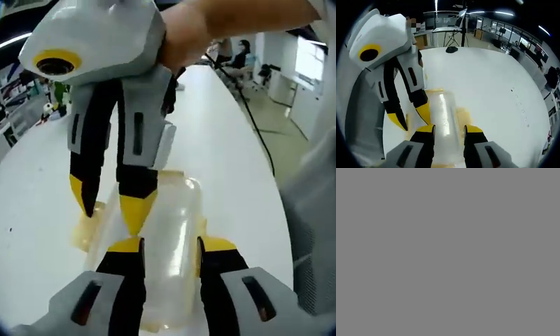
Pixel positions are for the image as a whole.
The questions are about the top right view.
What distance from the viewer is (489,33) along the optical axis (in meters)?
2.98

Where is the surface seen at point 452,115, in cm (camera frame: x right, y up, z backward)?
(1.3, -8.0, -21.7)

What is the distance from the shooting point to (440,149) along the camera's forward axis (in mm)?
151

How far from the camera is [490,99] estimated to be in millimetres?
248

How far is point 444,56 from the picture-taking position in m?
0.44

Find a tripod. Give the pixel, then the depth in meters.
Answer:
(463, 38), 0.722 meters

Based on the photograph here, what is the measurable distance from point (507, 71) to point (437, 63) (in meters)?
0.47

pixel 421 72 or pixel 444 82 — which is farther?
pixel 444 82

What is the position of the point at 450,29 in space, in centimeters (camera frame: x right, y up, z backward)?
(2.2, 56.0, -52.7)

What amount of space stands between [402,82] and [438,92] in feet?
0.62

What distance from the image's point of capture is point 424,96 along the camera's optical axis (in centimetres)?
10.4

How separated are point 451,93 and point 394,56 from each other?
8.63 inches

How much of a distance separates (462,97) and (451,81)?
87mm

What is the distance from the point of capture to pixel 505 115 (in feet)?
0.67

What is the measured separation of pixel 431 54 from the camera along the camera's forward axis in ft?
1.50

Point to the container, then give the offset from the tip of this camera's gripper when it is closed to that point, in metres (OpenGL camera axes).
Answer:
(444, 105), offset (-0.024, 0.002, -0.109)

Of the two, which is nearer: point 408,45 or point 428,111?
point 408,45

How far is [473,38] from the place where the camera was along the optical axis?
3493mm
